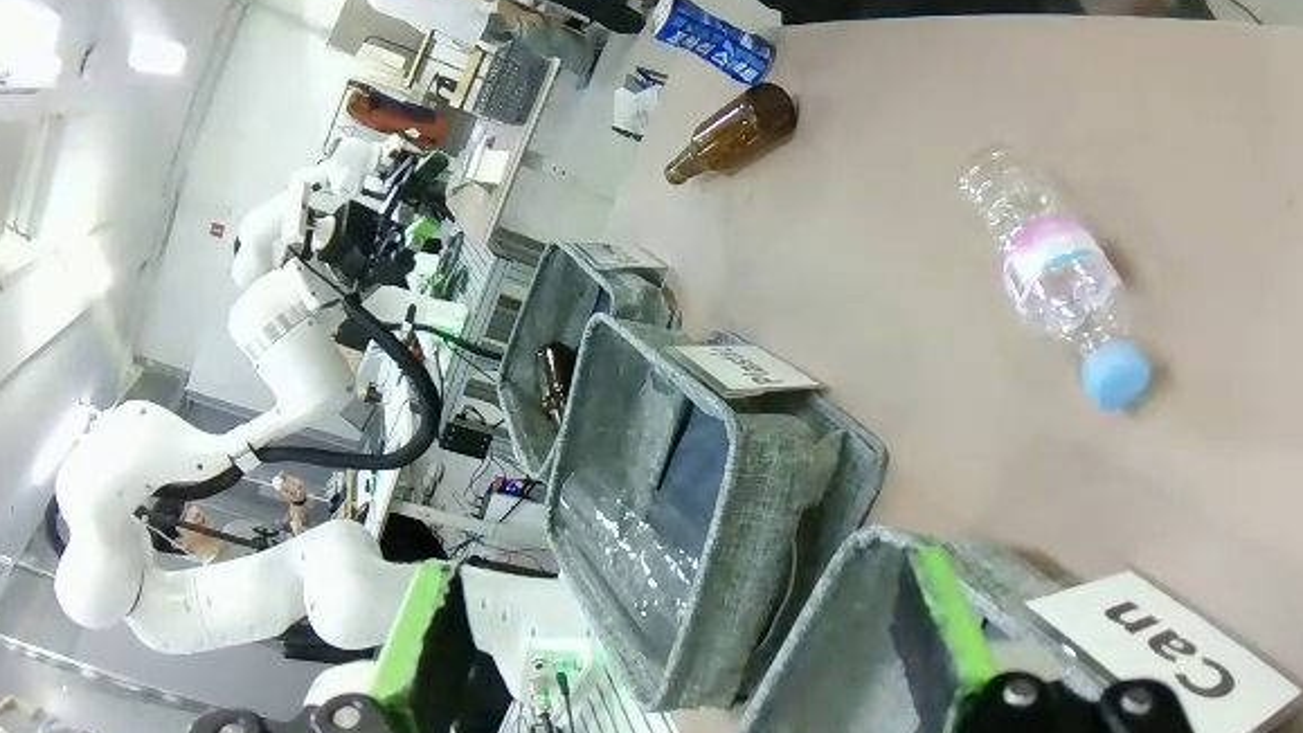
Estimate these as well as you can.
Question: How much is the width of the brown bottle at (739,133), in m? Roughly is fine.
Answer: about 0.06 meters

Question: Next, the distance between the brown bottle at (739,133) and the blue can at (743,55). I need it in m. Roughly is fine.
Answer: about 0.11 meters

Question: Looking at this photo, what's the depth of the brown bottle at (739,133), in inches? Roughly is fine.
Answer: about 29 inches

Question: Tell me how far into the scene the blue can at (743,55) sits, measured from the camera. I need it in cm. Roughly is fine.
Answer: about 80 centimeters

